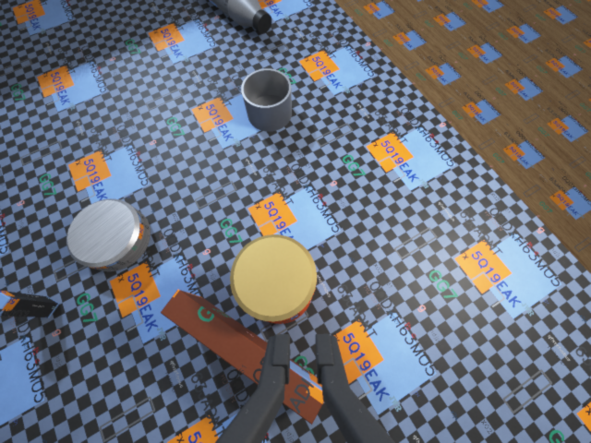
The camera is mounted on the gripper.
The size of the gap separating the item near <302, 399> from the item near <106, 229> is 0.094 m.
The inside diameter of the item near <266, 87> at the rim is 0.062 m.
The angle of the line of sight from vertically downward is 20 deg.
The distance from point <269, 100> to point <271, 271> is 0.300 m.
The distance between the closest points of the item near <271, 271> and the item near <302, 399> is 0.019 m.
